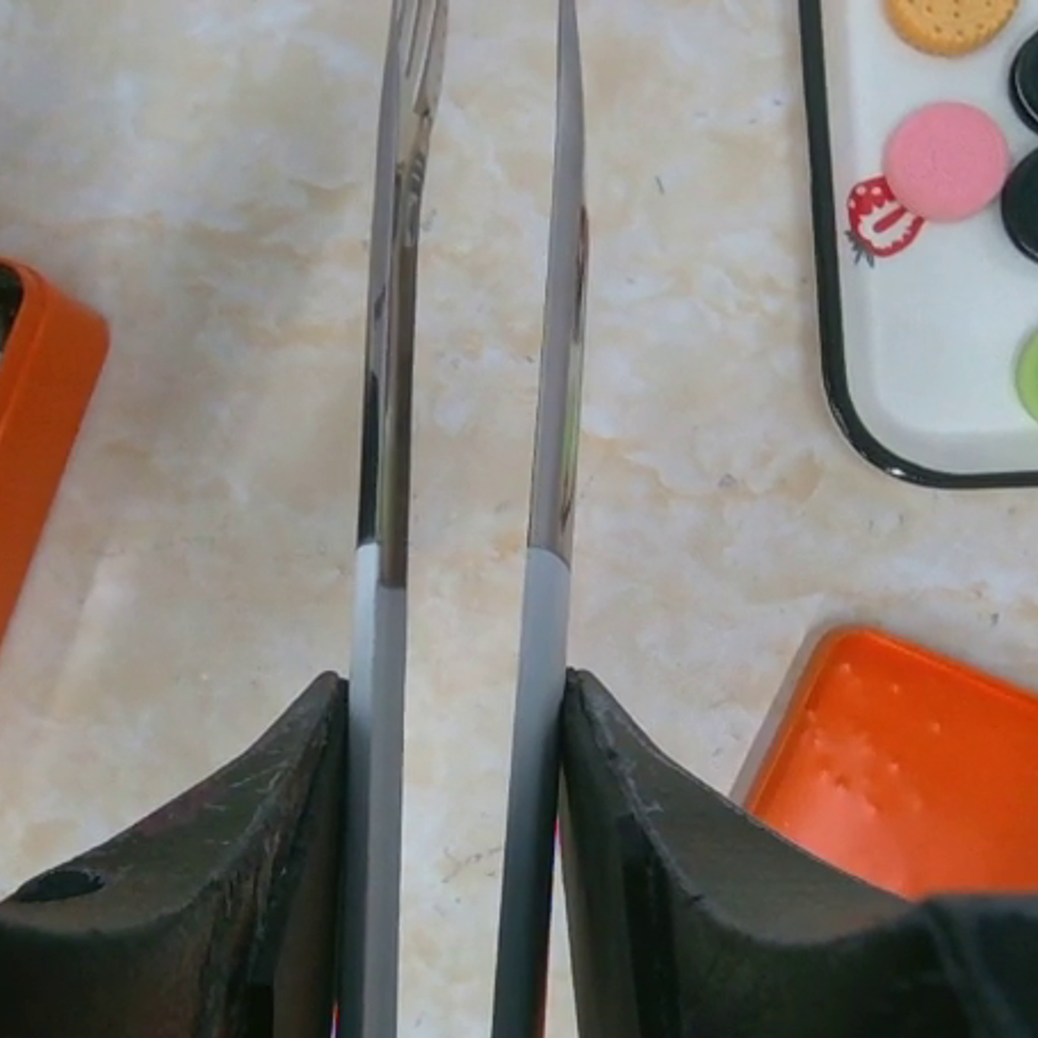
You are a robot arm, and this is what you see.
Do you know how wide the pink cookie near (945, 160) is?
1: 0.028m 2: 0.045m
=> 2: 0.045m
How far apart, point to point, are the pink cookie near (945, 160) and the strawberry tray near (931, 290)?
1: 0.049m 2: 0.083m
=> 1: 0.049m
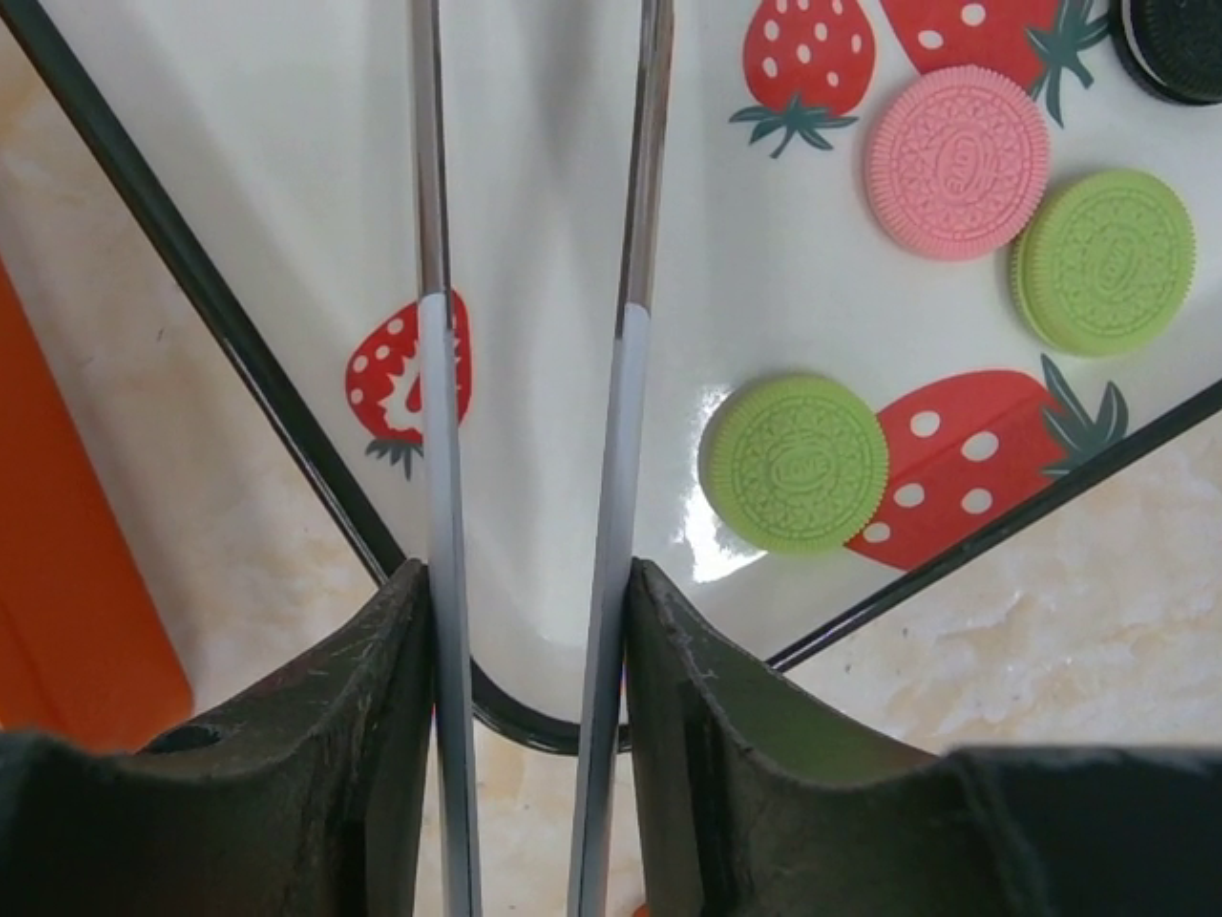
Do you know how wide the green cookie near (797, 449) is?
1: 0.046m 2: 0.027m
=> 1: 0.046m
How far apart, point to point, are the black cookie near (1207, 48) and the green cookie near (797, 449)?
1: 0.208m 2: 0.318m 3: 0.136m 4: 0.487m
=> 3: 0.136m
